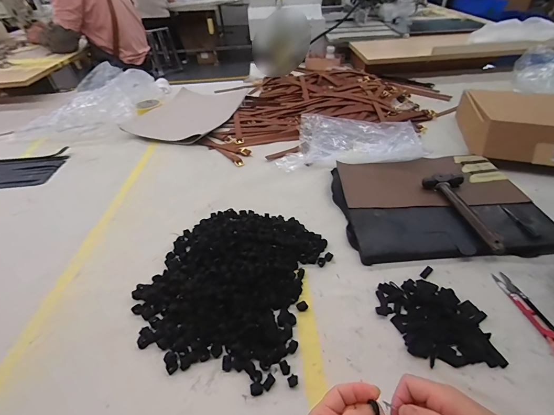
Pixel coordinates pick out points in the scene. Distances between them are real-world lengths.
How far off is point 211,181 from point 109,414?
0.45 m

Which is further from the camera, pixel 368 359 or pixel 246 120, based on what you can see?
pixel 246 120

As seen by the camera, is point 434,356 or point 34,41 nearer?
point 434,356

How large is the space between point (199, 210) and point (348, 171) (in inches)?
13.12

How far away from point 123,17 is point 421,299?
1849 millimetres

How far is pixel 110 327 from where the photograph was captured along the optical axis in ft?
1.39

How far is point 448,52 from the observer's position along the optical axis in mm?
1245

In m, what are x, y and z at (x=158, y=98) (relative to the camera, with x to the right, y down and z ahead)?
(-0.440, -0.407, 1.114)

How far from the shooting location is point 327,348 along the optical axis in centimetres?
37.9

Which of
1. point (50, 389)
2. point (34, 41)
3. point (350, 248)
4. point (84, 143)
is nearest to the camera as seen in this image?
point (50, 389)

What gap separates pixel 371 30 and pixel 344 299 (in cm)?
158.2

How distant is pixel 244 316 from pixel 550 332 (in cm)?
40.2

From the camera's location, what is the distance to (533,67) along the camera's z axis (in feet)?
3.43

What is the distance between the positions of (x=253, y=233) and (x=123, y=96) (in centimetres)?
71.8

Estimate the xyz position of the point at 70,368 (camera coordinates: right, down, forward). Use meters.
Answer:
(-0.263, 0.206, 0.387)

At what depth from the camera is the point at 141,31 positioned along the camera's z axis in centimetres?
168.7

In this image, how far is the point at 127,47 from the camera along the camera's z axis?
1.54m

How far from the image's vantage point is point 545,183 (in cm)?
63.0

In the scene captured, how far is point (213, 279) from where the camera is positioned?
0.45 meters

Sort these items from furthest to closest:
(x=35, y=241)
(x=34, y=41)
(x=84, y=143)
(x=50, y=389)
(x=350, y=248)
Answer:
(x=34, y=41), (x=84, y=143), (x=35, y=241), (x=350, y=248), (x=50, y=389)

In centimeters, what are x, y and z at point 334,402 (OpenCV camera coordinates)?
(5.6, 19.1, 28.6)

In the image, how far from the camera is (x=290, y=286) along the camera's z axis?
0.45m

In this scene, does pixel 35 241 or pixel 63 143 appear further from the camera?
pixel 63 143
